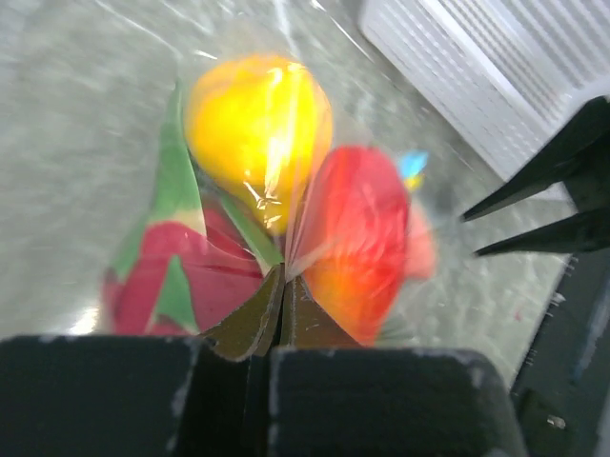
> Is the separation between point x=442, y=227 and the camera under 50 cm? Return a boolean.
true
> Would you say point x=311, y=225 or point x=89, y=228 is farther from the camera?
point x=89, y=228
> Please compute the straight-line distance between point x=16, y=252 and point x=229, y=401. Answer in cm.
27.0 cm
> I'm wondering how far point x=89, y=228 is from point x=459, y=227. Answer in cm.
34.5 cm
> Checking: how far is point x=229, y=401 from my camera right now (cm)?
5.1 cm
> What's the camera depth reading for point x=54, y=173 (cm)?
26.6 cm
